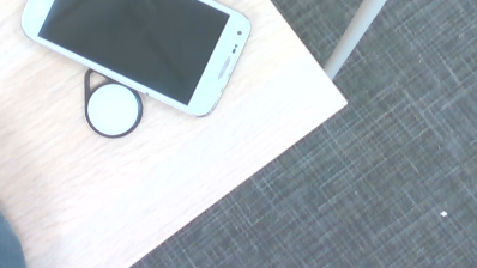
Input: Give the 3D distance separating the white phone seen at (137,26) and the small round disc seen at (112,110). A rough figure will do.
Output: about 0.05 metres
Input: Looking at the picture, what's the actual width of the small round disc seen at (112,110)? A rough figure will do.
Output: about 0.04 metres
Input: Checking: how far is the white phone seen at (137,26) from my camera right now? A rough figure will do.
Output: about 0.44 metres
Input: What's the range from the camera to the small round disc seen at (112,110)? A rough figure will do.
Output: about 0.44 metres
